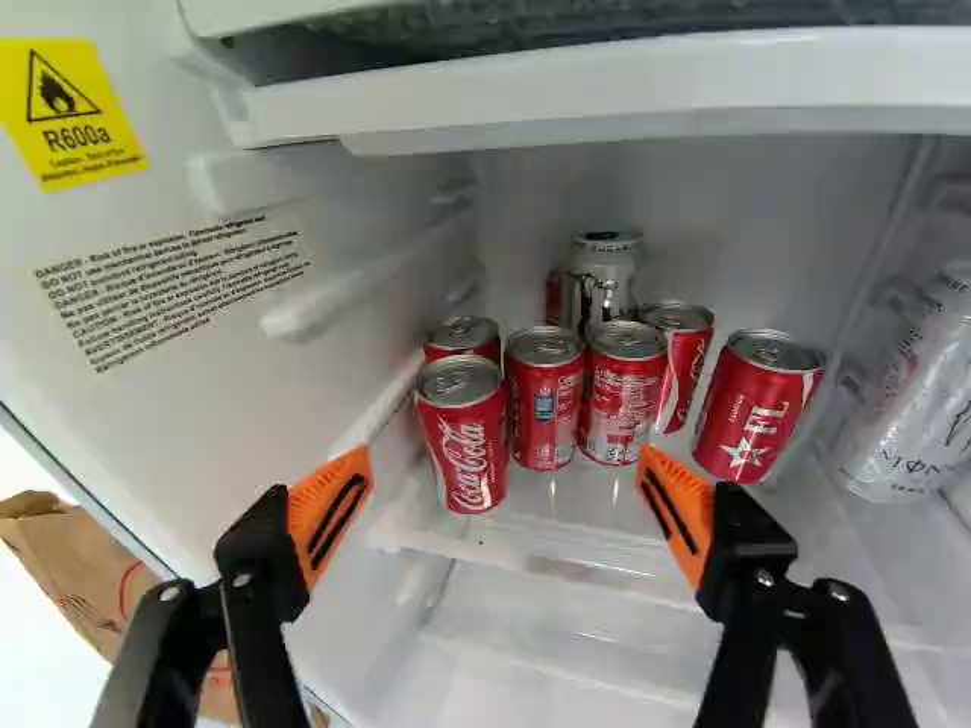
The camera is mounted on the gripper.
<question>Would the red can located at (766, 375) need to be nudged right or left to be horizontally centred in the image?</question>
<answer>left</answer>
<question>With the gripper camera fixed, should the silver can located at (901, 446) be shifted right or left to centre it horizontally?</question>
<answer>left</answer>
